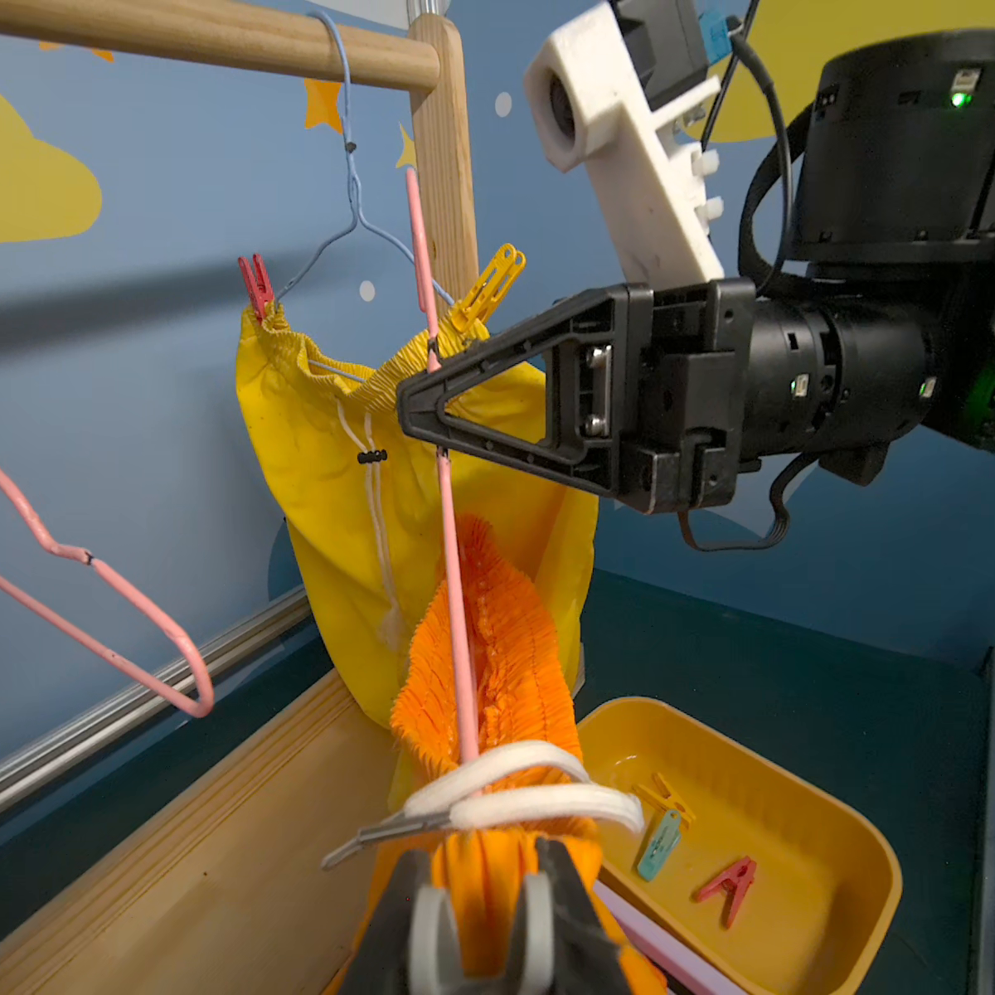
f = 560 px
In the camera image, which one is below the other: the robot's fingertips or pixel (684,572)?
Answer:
the robot's fingertips
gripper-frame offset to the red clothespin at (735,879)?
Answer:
right by 20.1 centimeters / down by 33.0 centimeters / forward by 21.5 centimeters
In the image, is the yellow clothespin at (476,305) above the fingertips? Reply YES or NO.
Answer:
YES
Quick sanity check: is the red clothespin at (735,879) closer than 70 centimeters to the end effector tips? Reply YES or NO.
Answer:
YES
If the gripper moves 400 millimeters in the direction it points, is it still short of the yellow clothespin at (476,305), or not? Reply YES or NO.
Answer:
NO
